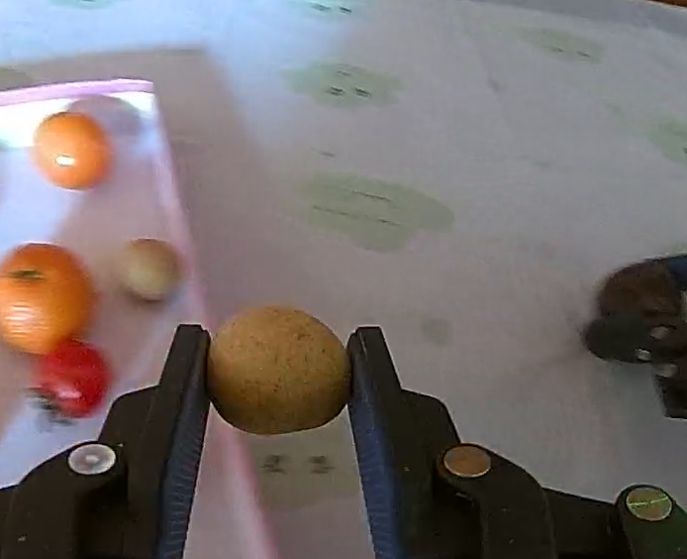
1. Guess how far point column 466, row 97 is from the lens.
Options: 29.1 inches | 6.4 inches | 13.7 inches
13.7 inches
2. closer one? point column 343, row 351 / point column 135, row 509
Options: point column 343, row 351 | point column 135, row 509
point column 135, row 509
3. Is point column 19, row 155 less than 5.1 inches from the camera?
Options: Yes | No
No
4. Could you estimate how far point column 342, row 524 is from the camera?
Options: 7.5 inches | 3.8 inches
7.5 inches
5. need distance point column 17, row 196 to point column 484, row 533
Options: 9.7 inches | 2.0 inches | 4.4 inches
9.7 inches
